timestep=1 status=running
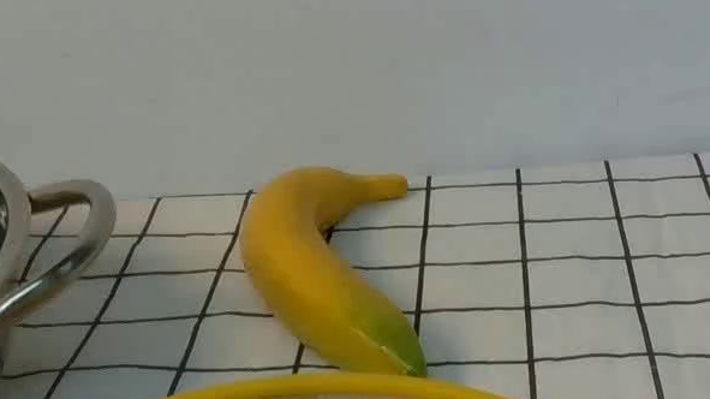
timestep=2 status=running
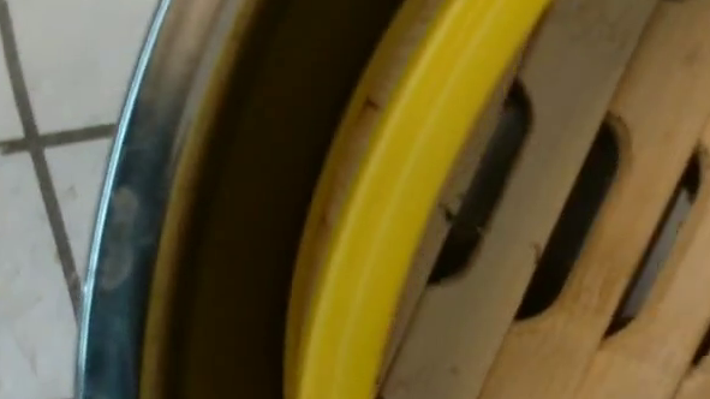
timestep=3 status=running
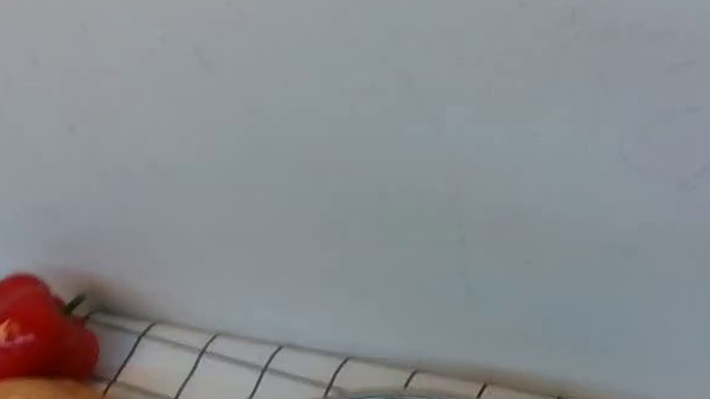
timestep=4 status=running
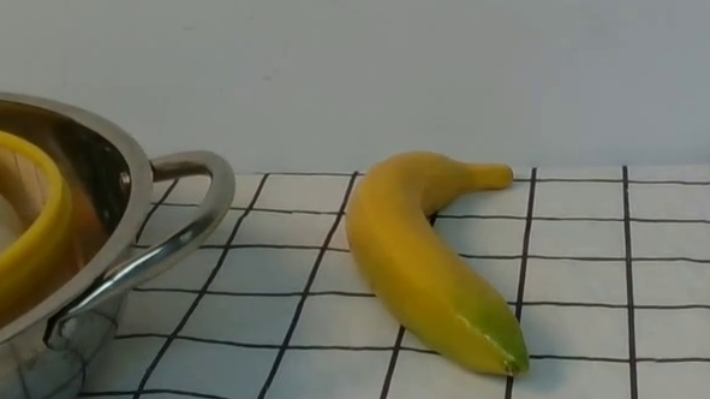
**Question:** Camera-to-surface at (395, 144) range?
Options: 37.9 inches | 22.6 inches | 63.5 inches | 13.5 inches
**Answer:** 22.6 inches

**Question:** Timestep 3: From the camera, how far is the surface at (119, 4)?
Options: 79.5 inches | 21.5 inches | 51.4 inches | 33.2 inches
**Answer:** 21.5 inches

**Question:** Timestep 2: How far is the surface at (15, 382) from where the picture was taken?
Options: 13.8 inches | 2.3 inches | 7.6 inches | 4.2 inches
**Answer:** 7.6 inches

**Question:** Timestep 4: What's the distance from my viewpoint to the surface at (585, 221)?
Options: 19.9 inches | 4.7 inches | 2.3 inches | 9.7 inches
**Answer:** 19.9 inches

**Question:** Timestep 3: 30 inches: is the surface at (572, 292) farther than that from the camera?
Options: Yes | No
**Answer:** No

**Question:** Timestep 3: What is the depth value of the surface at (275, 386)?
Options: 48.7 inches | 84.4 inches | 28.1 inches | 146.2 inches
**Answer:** 28.1 inches

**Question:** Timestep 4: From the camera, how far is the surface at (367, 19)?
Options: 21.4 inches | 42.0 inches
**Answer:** 21.4 inches

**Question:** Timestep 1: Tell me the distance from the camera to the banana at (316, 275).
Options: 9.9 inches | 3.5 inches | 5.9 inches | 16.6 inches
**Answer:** 16.6 inches

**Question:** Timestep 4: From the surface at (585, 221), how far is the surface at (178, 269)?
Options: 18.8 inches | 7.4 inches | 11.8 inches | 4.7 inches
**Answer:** 7.4 inches

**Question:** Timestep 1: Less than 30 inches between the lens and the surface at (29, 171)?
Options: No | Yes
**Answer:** Yes

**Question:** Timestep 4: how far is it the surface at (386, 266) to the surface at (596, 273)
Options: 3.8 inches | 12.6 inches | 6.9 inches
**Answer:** 3.8 inches

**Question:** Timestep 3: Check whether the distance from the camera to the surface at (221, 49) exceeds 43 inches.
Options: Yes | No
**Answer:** No

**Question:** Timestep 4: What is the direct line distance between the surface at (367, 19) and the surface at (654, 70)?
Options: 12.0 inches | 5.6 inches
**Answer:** 5.6 inches

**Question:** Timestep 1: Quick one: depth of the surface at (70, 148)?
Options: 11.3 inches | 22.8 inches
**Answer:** 22.8 inches

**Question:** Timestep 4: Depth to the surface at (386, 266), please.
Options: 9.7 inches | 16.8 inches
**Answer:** 16.8 inches

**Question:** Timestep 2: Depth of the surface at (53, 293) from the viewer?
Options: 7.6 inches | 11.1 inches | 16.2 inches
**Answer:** 7.6 inches

